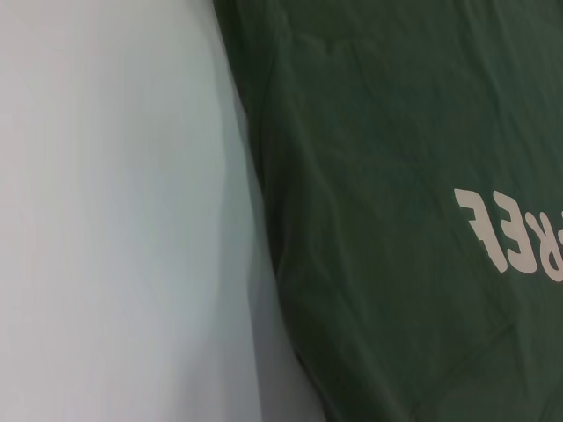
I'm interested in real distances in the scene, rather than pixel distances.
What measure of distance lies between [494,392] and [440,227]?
0.09m

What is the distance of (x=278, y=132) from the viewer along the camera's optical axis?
0.24m

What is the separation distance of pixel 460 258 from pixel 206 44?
0.18m

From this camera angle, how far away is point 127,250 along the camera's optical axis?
7.42 inches

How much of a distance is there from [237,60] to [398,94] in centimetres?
11.5

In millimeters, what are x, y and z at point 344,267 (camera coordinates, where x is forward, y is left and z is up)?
(228, -29, -23)

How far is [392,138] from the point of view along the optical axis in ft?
0.99

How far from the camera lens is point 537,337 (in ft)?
1.05

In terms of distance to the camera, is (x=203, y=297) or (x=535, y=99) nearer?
(x=203, y=297)

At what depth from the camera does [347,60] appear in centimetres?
30.2

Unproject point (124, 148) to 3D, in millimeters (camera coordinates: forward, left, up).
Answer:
(202, 57, 25)

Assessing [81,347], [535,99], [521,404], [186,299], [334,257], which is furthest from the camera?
[535,99]

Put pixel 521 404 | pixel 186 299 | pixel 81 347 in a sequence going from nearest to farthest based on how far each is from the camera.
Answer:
pixel 81 347
pixel 186 299
pixel 521 404

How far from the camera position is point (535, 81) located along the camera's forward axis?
1.491 feet

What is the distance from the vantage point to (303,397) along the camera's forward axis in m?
0.21

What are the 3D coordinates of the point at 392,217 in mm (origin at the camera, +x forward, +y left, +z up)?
(277, -61, -2)

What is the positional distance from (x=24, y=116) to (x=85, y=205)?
0.04 m

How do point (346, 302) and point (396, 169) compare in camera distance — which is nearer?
point (346, 302)

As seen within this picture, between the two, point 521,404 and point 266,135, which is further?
point 521,404

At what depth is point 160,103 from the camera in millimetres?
220

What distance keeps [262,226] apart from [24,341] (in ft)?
0.34

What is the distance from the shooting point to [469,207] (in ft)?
1.08

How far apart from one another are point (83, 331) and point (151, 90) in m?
0.10
